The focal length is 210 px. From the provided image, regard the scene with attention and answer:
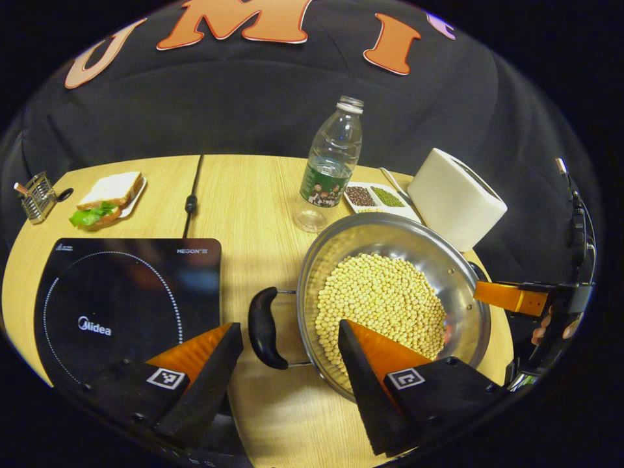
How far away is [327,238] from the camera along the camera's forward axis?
0.717 feet

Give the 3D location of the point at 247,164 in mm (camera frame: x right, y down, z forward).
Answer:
(-143, -182, 437)

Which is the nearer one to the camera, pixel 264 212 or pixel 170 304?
pixel 170 304

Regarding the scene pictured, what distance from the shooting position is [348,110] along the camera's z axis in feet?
0.66

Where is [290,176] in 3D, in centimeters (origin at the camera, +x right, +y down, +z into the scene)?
(-4.5, -14.3, 43.7)

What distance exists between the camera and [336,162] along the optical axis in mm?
235

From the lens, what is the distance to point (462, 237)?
0.34 metres

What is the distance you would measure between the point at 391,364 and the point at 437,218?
1.259 feet

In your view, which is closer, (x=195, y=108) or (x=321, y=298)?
(x=321, y=298)

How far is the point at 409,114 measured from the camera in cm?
39.5

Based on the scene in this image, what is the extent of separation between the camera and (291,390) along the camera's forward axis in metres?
0.16

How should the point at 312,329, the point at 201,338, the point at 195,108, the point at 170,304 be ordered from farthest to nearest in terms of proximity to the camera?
the point at 195,108, the point at 312,329, the point at 170,304, the point at 201,338

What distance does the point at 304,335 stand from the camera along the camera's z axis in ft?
0.45

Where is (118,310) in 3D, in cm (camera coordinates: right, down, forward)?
(-18.2, 8.5, 12.1)

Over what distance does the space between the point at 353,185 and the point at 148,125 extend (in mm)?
530

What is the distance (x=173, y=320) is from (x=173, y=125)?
0.49 meters

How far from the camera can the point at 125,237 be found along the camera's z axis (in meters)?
0.22

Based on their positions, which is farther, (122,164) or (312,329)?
(122,164)

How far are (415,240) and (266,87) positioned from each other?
44.9 centimetres

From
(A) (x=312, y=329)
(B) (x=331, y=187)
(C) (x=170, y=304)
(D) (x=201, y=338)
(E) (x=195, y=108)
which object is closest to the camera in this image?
(D) (x=201, y=338)

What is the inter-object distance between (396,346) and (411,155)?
1.881 feet

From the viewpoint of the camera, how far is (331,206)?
0.29 meters

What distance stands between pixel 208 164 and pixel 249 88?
8.85 inches
